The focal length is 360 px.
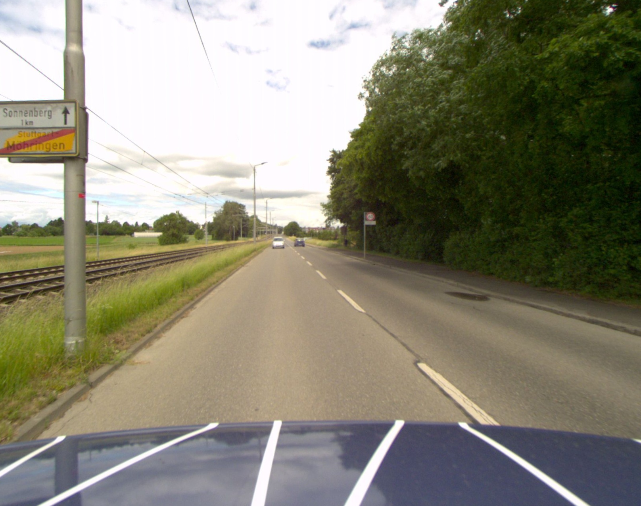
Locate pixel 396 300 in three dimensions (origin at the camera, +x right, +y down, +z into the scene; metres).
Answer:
(1.84, 1.22, 9.58)

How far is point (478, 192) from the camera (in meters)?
14.3

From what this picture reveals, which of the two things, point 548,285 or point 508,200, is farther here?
point 508,200

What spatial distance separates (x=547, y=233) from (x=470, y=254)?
165 inches

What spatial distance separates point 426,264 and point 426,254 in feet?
3.03

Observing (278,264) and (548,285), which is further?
(278,264)

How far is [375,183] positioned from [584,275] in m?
10.5

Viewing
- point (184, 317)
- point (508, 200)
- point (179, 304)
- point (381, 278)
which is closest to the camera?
point (184, 317)

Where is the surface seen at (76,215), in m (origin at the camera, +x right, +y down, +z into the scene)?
(-2.88, -0.44, 3.90)

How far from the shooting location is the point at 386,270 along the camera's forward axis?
17.8 metres

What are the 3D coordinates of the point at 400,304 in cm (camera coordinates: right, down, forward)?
(183, 124, 910)

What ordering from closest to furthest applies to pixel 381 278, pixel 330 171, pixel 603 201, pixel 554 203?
pixel 603 201 → pixel 554 203 → pixel 381 278 → pixel 330 171

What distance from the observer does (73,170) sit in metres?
3.80

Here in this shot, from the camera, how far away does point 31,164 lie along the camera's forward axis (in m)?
3.68

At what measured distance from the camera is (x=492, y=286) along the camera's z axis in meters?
12.3

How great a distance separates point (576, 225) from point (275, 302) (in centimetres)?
804

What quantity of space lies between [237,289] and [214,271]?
304 centimetres

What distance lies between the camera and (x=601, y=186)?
10.00 metres

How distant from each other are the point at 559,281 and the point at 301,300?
7065 mm

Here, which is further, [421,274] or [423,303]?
[421,274]

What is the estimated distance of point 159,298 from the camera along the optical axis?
7.64 meters

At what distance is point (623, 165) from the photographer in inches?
333

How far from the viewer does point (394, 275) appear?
1573cm
